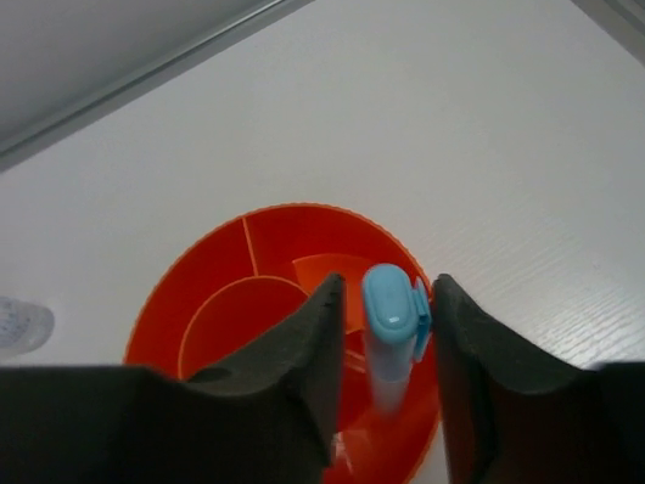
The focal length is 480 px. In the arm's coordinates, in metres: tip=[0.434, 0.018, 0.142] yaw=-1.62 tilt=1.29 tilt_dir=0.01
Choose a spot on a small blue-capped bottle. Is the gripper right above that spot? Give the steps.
Small blue-capped bottle: at (396, 305)
Spot straight below the gripper: (389, 286)
Offset right in the image: about 0.006 m
Offset up in the image: about -0.011 m
Image right, in the arm's axes = (cos(yaw), sin(yaw)) = (cos(-1.62), sin(-1.62)) = (-0.049, -0.999)
Image up, in the arm's axes = (-sin(yaw), cos(yaw)) = (0.999, -0.049)
Move = offset right * image right + offset up * image up = 0.006 * (-0.049, -0.999) + (-0.011) * (0.999, -0.049) = (-0.011, -0.005) m
New position = tip + move = (0.434, 0.018) + (-0.011, -0.005) = (0.423, 0.013) m
Distance to move = sqrt((-0.011)^2 + (-0.005)^2) = 0.012 m
Lined up (within 0.02 m)? 0.012 < 0.02, so yes
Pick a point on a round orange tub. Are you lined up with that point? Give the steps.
Round orange tub: at (269, 257)
Spot straight below the gripper: (389, 286)
Offset right in the image: about -0.081 m
Offset up in the image: about 0.045 m
Image right, in the arm's axes = (cos(yaw), sin(yaw)) = (cos(-1.62), sin(-1.62)) = (-0.049, -0.999)
Image up, in the arm's axes = (-sin(yaw), cos(yaw)) = (0.999, -0.049)
Move = offset right * image right + offset up * image up = -0.081 * (-0.049, -0.999) + 0.045 * (0.999, -0.049) = (0.049, 0.079) m
New position = tip + move = (0.434, 0.018) + (0.049, 0.079) = (0.483, 0.097) m
Distance to move = sqrt(0.049^2 + 0.079^2) = 0.093 m
Lined up (within 0.02 m)? 0.093 >= 0.02, so no
